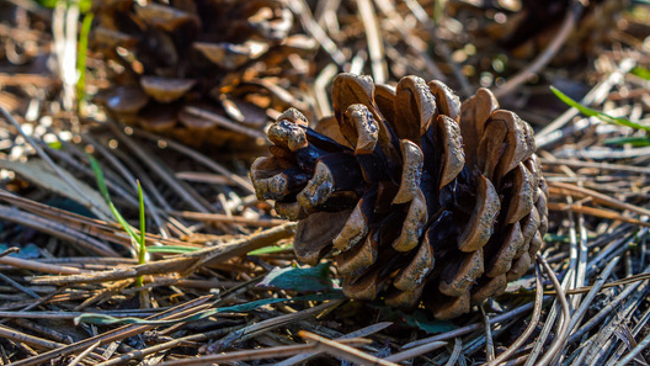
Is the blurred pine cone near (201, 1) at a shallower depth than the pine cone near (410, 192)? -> Nope
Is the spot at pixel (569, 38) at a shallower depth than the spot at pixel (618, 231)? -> Nope
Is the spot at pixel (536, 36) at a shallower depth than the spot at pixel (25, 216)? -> Nope
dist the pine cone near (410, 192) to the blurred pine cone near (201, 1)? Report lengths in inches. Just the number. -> 3.3
